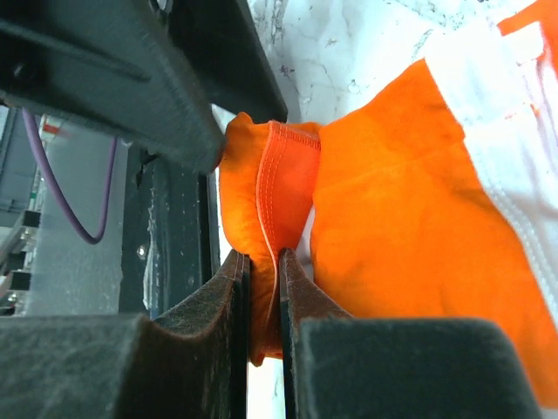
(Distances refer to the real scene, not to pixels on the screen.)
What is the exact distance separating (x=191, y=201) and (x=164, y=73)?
6.16 inches

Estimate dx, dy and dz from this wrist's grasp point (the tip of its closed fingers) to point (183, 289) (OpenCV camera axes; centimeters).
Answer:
(-6.3, 3.5, 9.0)

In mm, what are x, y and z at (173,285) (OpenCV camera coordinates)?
(-79, 53, 250)

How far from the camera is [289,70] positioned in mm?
207

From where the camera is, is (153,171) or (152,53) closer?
(152,53)

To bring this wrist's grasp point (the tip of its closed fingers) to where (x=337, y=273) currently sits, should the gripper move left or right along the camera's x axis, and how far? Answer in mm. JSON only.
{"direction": "right", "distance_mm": 27}

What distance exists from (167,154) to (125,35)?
0.039m

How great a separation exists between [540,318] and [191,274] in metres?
0.198

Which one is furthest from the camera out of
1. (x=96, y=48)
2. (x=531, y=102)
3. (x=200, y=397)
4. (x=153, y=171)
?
(x=153, y=171)

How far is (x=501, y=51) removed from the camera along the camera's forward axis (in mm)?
93

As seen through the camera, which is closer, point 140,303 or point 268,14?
point 268,14

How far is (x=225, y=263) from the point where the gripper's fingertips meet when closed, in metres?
0.032

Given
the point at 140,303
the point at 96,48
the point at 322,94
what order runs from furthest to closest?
1. the point at 140,303
2. the point at 322,94
3. the point at 96,48

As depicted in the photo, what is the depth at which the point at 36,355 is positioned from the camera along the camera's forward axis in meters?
0.031

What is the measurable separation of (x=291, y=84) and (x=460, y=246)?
0.464 feet

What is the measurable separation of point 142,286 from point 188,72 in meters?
0.213

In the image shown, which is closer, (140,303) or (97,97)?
(97,97)

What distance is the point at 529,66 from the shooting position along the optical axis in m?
0.091

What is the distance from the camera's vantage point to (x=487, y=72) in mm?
94

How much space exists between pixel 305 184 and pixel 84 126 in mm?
85

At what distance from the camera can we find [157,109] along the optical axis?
11.4 cm

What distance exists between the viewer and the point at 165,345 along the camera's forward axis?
0.041 metres

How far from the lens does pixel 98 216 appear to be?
0.396 metres

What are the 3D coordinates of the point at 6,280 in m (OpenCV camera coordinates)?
(-0.481, 0.120, 0.589)

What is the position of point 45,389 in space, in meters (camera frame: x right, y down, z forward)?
(-0.020, 0.015, 0.029)

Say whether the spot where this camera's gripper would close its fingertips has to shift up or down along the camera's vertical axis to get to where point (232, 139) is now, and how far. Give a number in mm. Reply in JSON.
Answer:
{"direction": "up", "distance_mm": 49}

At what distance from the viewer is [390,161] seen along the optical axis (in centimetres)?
12.4
